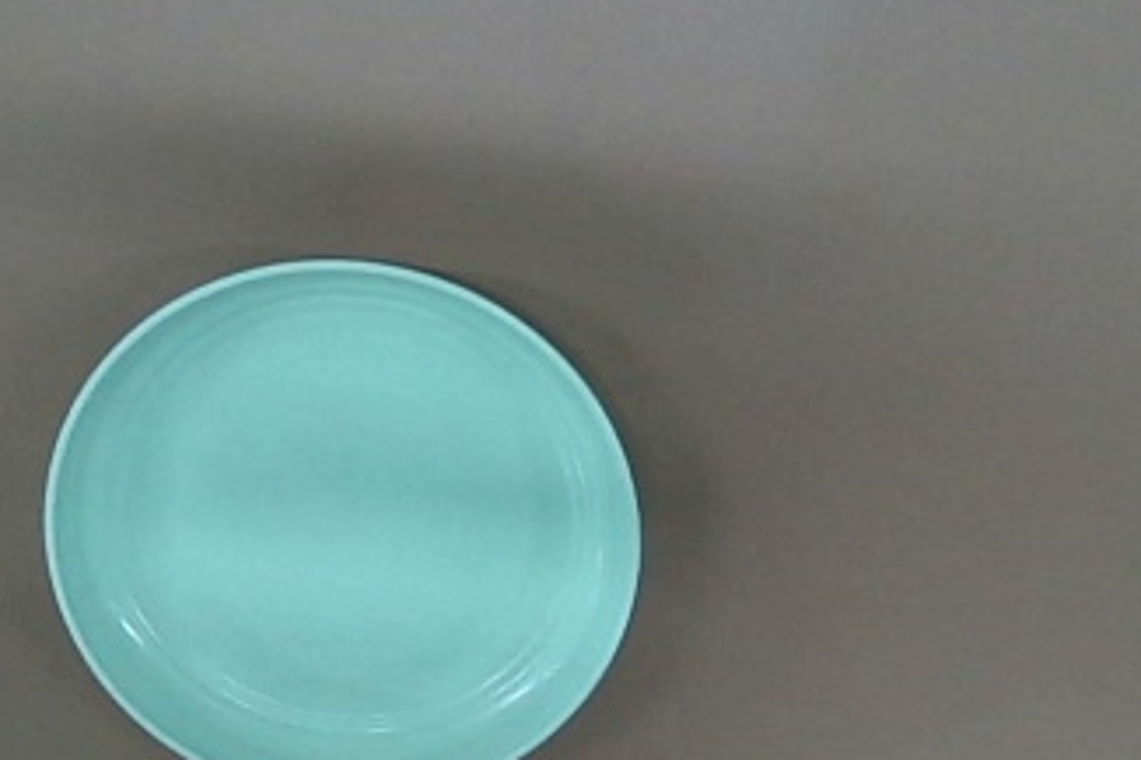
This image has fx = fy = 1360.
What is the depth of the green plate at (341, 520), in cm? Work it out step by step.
Actual size ≈ 19.5 cm
Edge pixels: (47, 532), (638, 532)
Apparent size = 638 - 47 = 591 px
Depth = focal length · actual size / apparent size = 1360 · 19.5 / 591 = 44.9 cm
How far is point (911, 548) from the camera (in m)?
0.474
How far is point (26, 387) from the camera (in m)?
0.458
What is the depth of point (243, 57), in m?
0.422
